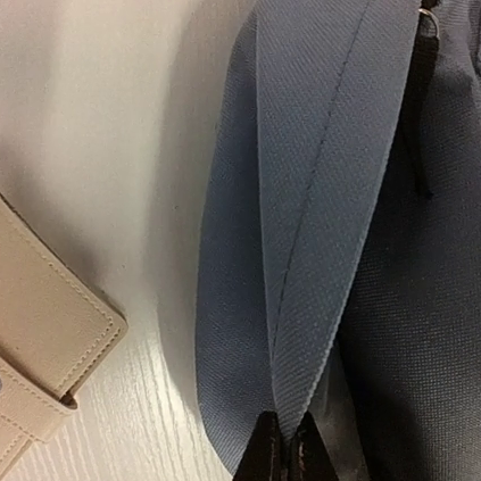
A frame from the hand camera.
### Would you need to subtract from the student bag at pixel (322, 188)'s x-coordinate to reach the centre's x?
yes

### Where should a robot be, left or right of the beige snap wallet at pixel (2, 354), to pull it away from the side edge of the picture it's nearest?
right

